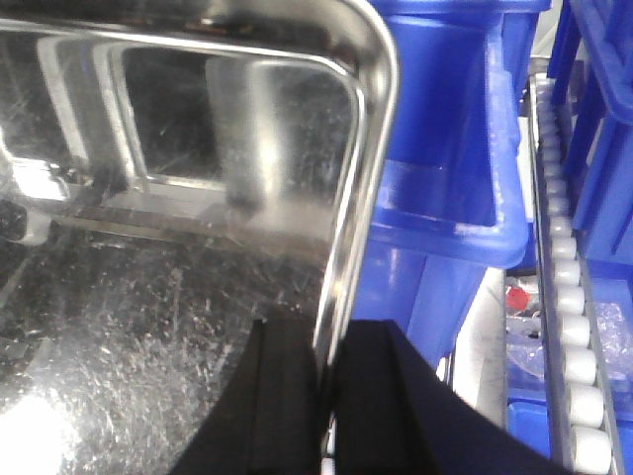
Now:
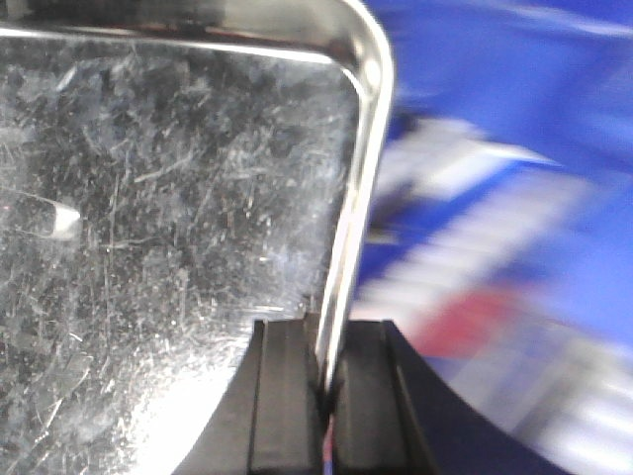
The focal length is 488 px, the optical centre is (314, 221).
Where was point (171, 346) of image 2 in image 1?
[163, 346]
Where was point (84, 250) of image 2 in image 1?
[74, 247]
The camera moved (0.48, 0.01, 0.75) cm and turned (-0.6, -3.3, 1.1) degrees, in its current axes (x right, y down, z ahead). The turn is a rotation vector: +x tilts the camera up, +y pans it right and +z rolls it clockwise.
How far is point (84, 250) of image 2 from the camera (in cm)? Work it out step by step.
Match in image 1: (74, 247)
Lens distortion: small
Without the rotation = (74, 247) rotated by (0.6, 3.3, -1.1) degrees = (109, 245)
Parallax in x = 109 − 84 = 25 px
Pixels from centre = 109 − 314 = -205 px
Depth = (focal length × move right − pixels from centre × move ahead) ÷ parallax = (488 × 0.48 − (-205) × 0.75) ÷ 25 = (234.24 − (-153.75)) ÷ 25 = 387.99 ÷ 25 = 15.5 cm
